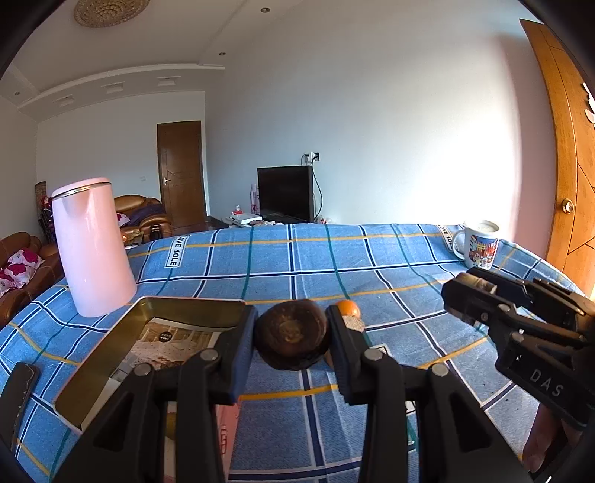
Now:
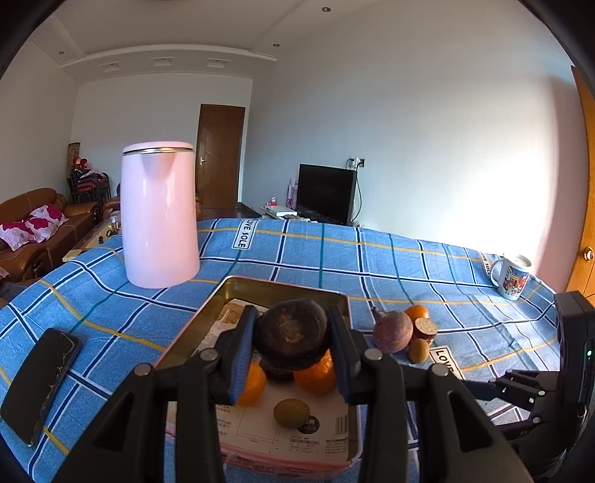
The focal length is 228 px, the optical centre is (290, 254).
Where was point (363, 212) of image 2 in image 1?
[325, 205]
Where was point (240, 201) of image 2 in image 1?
[209, 214]
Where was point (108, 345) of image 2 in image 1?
[57, 370]
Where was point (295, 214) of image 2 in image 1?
[260, 219]
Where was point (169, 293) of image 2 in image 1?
[106, 319]
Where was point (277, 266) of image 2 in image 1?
[204, 279]
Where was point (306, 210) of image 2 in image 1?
[271, 213]
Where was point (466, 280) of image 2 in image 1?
[423, 259]
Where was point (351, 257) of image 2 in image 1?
[282, 257]
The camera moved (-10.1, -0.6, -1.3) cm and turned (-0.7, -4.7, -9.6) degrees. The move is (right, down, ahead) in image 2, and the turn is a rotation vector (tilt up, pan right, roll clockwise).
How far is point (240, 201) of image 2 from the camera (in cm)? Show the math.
Match in image 1: (209, 214)
Lens distortion: small
Corrected for the turn = (209, 214) rotated by (0.7, 4.7, 9.6) degrees = (237, 201)
Shift in x = 237 - 240 = -3 px, too small to triangulate
Estimated depth ≈ 453.8 cm
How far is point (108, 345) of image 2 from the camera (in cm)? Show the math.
Match in image 1: (57, 370)
Lens distortion: too large to triangulate
Estimated depth ≈ 17.4 cm
